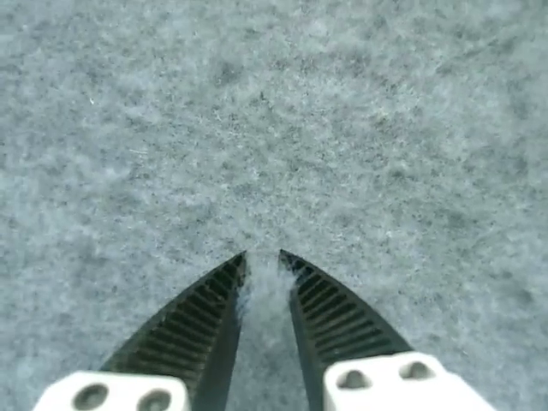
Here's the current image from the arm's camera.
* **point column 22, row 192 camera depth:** 14 centimetres
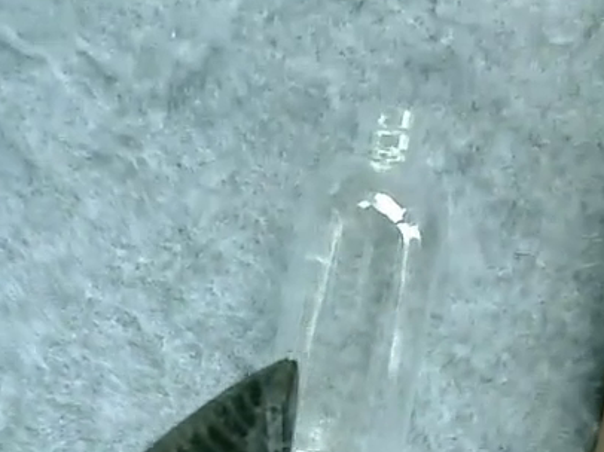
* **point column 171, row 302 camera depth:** 21 centimetres
